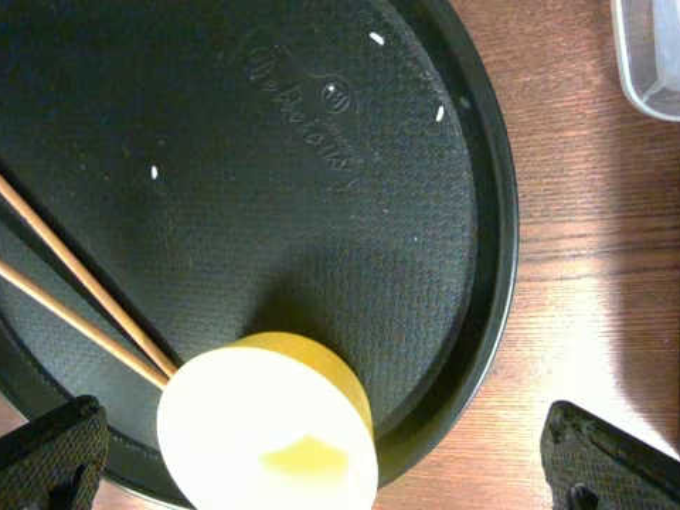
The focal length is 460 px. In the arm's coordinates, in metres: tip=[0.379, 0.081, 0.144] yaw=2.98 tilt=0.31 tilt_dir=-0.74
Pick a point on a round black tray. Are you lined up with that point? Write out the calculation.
Round black tray: pixel (251, 146)
Where the gripper would land: (398, 250)
Offset right in the picture ≈ -0.077 m
Offset up in the picture ≈ 0.050 m
Picture right, in the arm's axes = (cos(yaw), sin(yaw)) = (cos(2.98), sin(2.98)) = (-0.987, 0.161)
Picture up, in the arm's axes = (-sin(yaw), cos(yaw)) = (-0.161, -0.987)
Move = offset right · picture right + offset up · picture up = -0.077 · (-0.987, 0.161) + 0.050 · (-0.161, -0.987) = (0.068, -0.062) m
New position = tip + move = (0.379, 0.081) + (0.068, -0.062) = (0.447, 0.019) m
Distance to move = √(0.068² + (-0.062)²) = 0.092 m
Lined up (within 0.02 m)? 0.092 ≥ 0.02, so no
